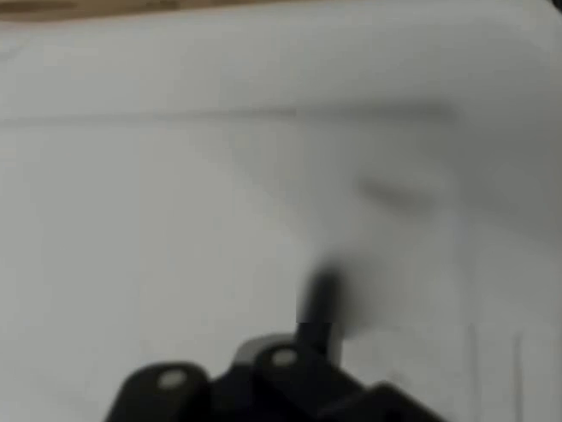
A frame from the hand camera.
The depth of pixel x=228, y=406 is 11.3 cm.
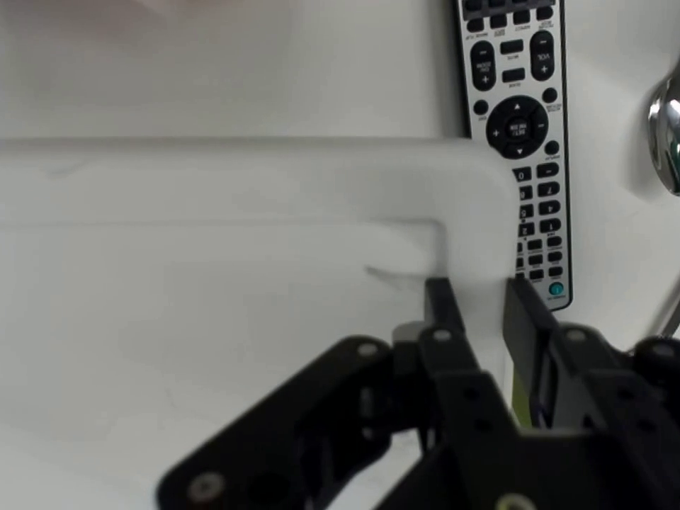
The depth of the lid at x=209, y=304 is 17.5 cm.
